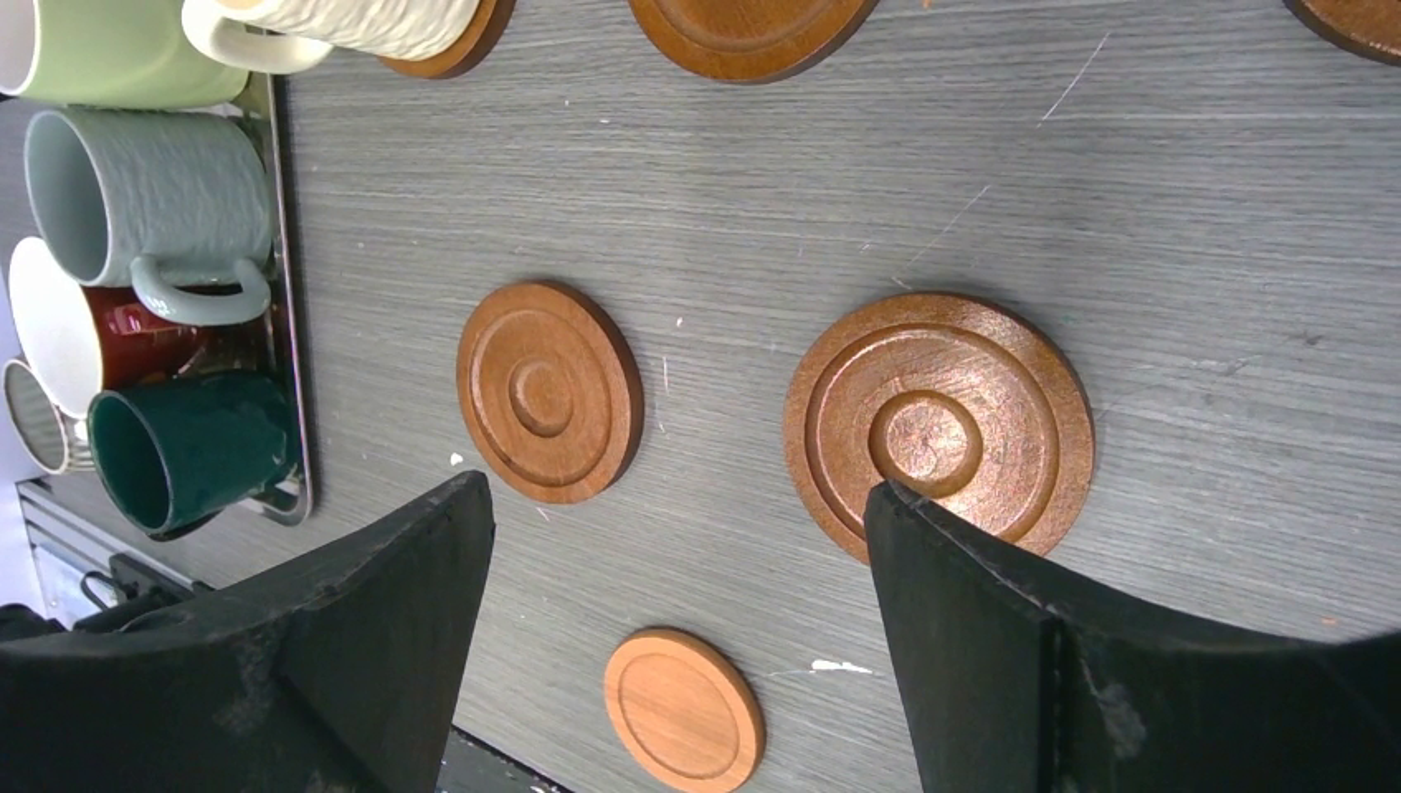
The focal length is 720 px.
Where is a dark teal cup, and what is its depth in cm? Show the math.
Pixel: (192, 438)
Edges: (183, 380), (206, 517)
Span in the image = √((206 - 183)² + (517 - 380)²) = 139 px
True span ≈ 8.3 cm
Depth = focal length · true span / span in the image = 720 · 8.3 / 139 = 43.0 cm
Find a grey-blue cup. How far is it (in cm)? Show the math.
Pixel: (147, 180)
Edges: (145, 305), (150, 113)
Span in the image = √((150 - 145)² + (305 - 113)²) = 192 px
True span ≈ 10.5 cm
Depth = focal length · true span / span in the image = 720 · 10.5 / 192 = 39.4 cm
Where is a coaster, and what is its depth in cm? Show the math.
Pixel: (935, 397)
Edges: (786, 434), (1089, 417)
Span in the image = √((1089 - 786)² + (434 - 417)²) = 303 px
True span ≈ 10.6 cm
Depth = focal length · true span / span in the image = 720 · 10.6 / 303 = 25.2 cm
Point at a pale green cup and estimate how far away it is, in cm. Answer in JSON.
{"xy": [99, 53], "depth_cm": 33.6}
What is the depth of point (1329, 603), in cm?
21.8
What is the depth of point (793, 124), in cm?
26.5
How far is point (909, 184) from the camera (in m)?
0.25
